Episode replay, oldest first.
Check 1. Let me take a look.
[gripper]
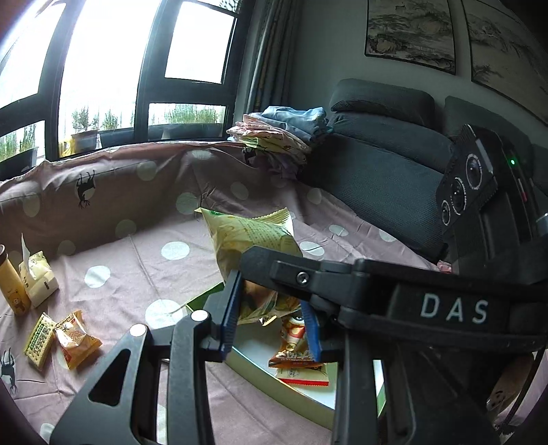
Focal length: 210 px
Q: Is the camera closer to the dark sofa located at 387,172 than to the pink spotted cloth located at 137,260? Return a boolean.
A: false
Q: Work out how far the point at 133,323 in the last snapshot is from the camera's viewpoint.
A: around 25.5 cm
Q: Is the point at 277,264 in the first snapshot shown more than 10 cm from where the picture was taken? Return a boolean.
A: false
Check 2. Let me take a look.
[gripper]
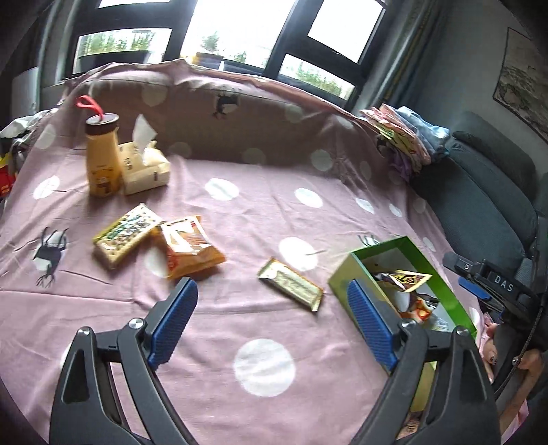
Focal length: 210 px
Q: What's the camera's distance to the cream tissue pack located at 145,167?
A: around 30.1 cm
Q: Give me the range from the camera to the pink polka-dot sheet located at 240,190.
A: around 41.8 cm
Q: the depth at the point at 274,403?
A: around 15.8 cm
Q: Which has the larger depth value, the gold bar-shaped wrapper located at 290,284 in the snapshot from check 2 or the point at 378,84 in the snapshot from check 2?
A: the point at 378,84 in the snapshot from check 2
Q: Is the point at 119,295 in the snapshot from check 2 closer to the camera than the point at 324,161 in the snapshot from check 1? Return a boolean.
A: true
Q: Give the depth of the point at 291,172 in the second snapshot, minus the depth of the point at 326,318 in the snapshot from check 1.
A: 48.4 cm
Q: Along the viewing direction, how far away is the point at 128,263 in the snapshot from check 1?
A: around 37.4 cm
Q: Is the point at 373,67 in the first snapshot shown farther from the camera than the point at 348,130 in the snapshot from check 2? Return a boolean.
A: true
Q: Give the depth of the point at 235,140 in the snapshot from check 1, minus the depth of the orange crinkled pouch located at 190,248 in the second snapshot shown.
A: 57.7 cm
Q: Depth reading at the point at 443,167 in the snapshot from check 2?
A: around 72.0 cm
